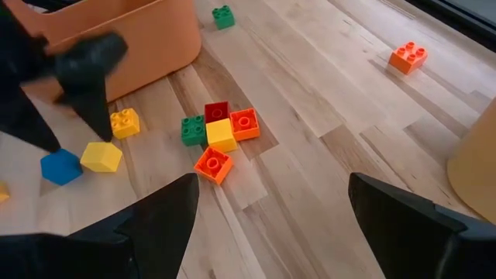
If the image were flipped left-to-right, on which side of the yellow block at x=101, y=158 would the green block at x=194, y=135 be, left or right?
Left
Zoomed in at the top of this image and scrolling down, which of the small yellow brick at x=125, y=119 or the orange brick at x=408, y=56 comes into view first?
The orange brick
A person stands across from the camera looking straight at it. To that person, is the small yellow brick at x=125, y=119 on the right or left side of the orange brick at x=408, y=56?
Right
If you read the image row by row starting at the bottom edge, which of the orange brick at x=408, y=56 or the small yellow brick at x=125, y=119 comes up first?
The small yellow brick
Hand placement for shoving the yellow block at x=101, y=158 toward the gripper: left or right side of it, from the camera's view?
Left
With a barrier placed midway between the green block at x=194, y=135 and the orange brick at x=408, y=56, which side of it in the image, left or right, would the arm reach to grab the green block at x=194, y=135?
Left
